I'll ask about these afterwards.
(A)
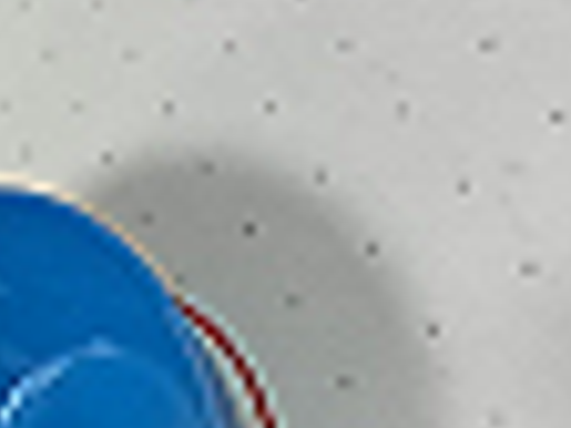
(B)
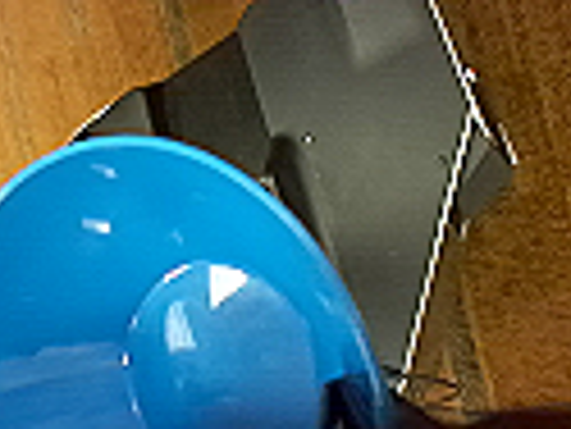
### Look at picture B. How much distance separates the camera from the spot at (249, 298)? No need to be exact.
0.17 m

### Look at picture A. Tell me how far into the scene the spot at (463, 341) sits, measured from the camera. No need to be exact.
0.23 m

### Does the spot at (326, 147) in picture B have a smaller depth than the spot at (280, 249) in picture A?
no

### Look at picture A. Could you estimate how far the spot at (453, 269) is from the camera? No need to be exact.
0.23 m

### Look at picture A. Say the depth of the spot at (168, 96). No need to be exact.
0.28 m

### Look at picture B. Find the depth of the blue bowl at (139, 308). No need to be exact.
0.19 m

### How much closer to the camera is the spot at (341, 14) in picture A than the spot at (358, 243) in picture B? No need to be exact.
0.21 m

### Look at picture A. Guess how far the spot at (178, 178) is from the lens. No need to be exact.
0.27 m

